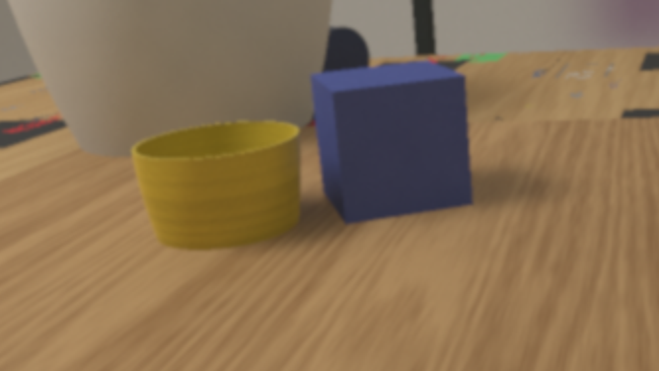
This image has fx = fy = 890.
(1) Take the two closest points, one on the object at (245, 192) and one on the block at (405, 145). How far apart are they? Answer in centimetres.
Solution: 1.2 cm.
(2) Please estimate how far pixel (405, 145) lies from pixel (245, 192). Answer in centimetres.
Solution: 6.6 cm.
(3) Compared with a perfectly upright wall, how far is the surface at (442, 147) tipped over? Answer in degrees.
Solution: 0 deg.
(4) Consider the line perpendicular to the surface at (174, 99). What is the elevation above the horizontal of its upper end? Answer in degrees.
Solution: 17 deg.
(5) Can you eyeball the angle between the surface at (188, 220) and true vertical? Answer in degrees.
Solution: 8 deg.
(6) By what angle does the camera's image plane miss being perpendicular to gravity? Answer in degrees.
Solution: 75 deg.
